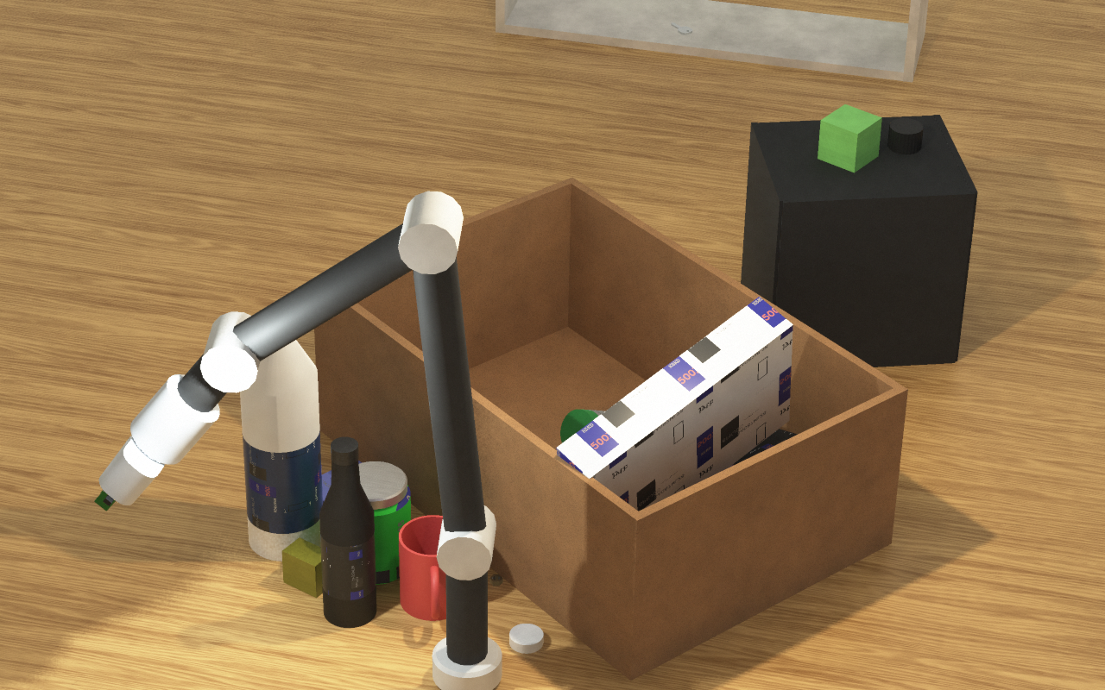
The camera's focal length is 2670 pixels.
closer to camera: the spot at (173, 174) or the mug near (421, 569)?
mug near (421, 569)

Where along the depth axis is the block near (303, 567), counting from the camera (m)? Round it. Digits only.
3.0

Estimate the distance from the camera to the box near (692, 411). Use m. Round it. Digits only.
2.9

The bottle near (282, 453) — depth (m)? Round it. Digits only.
3.0

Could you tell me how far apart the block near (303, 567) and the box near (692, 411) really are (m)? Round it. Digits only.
0.5

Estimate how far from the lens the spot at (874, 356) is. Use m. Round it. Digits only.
3.4

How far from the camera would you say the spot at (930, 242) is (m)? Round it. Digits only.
3.3

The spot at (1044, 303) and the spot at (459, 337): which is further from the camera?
spot at (1044, 303)

